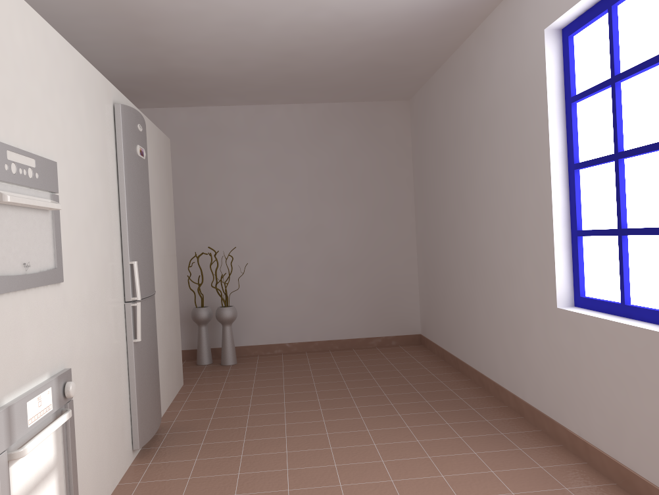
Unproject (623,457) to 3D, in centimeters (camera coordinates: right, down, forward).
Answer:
(125, 89, 248)

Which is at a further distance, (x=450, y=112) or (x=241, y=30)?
(x=450, y=112)

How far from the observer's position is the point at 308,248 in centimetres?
589

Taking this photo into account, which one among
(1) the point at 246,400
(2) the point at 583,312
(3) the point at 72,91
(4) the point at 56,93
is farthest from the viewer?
(1) the point at 246,400

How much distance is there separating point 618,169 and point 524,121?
0.82 m

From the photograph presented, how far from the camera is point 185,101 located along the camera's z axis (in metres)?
5.55

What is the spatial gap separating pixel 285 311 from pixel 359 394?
187cm

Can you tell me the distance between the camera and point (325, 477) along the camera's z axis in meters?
2.76

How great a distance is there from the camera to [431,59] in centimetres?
460

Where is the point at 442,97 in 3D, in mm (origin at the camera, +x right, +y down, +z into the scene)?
(934, -1244, 4821)

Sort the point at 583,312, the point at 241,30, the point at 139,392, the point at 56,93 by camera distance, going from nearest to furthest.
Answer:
the point at 56,93
the point at 583,312
the point at 139,392
the point at 241,30

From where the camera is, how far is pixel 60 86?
91.2 inches

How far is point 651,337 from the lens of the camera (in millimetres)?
2251

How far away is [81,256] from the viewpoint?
8.07ft

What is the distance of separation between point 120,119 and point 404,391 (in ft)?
8.61

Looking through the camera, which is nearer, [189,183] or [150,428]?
[150,428]

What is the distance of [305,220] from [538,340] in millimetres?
3091

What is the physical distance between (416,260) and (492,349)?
6.89ft

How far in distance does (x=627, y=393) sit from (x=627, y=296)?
43 cm

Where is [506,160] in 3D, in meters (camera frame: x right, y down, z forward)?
(1.08, -0.53, 3.57)

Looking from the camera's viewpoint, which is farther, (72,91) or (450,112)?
(450,112)

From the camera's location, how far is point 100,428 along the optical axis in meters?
2.60

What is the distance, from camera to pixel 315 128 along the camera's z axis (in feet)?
19.3
